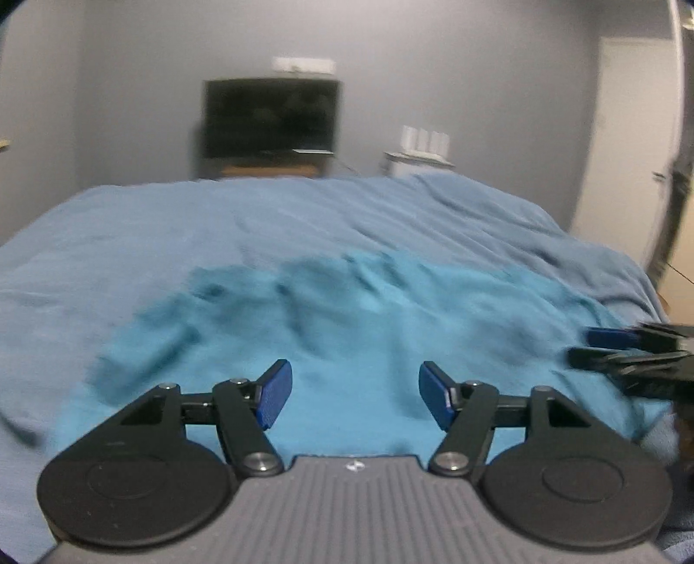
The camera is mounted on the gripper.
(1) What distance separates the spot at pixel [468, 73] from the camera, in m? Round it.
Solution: Close to 1.64 metres.
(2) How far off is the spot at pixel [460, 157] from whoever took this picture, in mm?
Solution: Depth: 1920 millimetres.
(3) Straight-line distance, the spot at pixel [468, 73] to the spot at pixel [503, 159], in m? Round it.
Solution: I'd say 0.66 metres.
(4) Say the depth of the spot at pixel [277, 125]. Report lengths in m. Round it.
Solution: The depth is 1.54 metres.
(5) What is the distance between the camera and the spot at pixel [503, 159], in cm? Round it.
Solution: It's 197 centimetres away.
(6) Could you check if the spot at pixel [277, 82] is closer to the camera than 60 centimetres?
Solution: No
